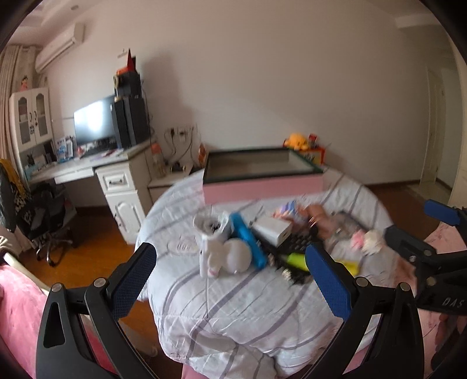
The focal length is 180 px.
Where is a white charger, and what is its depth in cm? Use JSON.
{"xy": [274, 231], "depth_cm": 23.8}
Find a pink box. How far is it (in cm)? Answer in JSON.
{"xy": [281, 166], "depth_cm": 54.6}
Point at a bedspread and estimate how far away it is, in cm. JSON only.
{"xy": [247, 325], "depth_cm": 15.8}
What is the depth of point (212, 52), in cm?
111.4
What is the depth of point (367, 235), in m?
0.212
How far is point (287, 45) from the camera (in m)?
1.079
